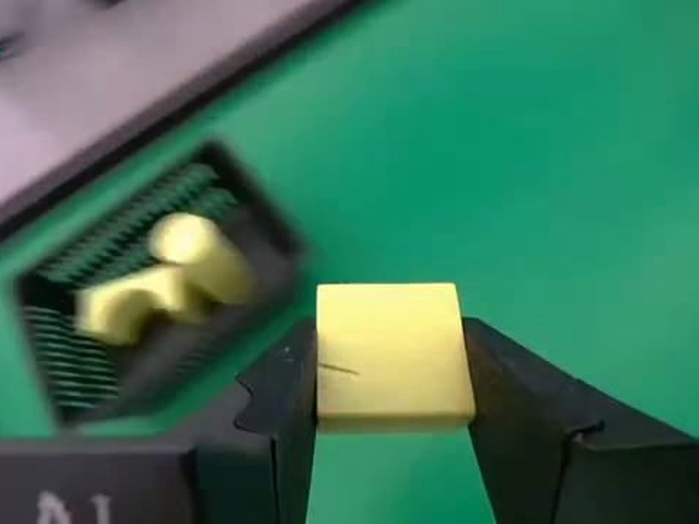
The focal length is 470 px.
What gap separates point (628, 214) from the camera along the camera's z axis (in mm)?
271

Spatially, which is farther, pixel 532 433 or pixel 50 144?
pixel 50 144

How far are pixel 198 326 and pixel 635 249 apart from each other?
0.836 ft

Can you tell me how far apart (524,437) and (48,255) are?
0.283 m

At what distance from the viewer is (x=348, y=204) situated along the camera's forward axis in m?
0.310

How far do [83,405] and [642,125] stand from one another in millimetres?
362

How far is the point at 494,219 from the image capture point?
11.27 inches

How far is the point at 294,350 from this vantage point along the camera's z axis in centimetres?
8.8

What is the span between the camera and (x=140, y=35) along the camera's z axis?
1.483 m

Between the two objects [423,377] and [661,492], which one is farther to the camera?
[423,377]

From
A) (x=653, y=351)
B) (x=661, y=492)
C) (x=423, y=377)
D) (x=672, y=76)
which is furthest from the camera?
(x=672, y=76)

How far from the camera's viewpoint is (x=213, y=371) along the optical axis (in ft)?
0.896

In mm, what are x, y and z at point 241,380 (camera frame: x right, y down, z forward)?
(-17, 19, 75)

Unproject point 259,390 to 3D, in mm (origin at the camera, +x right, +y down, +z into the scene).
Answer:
(-14, 20, 71)

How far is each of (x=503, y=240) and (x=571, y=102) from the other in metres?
0.114

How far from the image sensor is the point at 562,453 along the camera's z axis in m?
0.062

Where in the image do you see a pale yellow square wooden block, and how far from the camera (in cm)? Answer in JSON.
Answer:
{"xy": [392, 357], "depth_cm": 9.5}

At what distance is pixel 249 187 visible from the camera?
0.907ft
